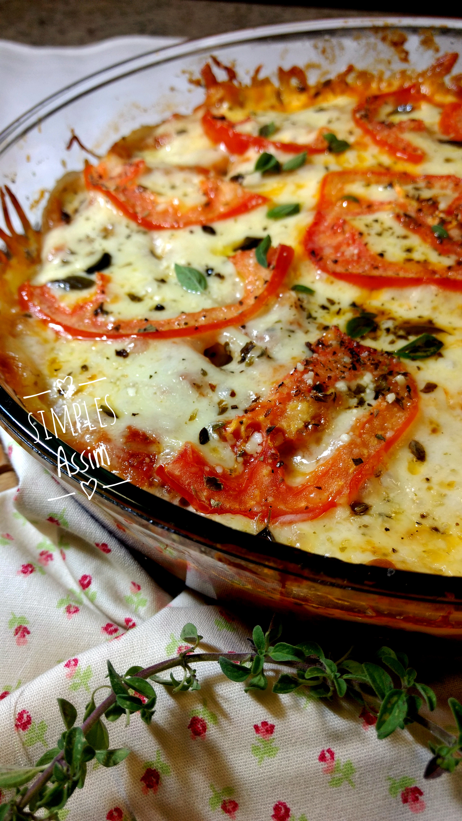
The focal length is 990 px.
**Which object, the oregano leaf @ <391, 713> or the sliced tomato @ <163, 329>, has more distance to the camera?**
the sliced tomato

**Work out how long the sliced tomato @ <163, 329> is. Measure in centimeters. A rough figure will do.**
7 cm

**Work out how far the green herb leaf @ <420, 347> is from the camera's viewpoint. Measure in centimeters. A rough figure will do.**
26 cm

